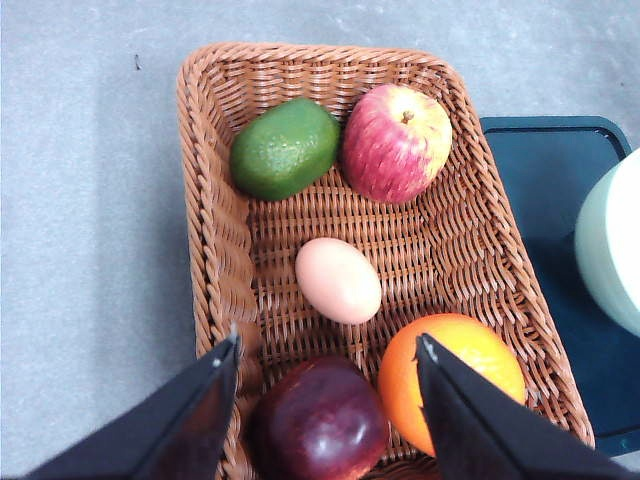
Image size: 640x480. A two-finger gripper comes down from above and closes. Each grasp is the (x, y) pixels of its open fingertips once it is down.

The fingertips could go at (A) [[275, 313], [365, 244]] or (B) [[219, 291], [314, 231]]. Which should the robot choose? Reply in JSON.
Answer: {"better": "A", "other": "slips"}

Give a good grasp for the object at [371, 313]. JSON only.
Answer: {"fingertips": [[328, 233], [346, 347]]}

